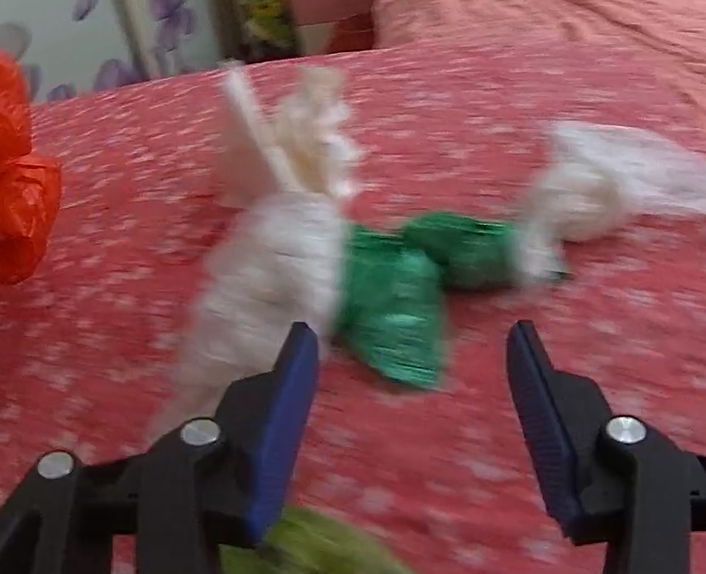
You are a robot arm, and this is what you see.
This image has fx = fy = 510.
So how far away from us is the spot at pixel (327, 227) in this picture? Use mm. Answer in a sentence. From the lens, the spot at pixel (327, 227) is about 208 millimeters away.
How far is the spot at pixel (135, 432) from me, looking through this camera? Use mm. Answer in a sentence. From where the picture was taken, the spot at pixel (135, 432) is about 207 millimeters away.
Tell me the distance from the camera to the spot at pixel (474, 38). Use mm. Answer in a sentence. The distance between the camera and the spot at pixel (474, 38) comes out to 1064 millimeters.
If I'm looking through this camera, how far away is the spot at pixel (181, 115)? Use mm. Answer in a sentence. The scene depth at the spot at pixel (181, 115) is 412 millimeters.
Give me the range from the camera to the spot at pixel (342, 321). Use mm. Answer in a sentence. The distance between the lens and the spot at pixel (342, 321) is 220 millimeters.
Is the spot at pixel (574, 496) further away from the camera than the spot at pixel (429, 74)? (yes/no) no
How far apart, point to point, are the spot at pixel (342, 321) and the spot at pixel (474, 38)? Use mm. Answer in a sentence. In the real scene, the spot at pixel (342, 321) and the spot at pixel (474, 38) are separated by 1071 millimeters, point to point.
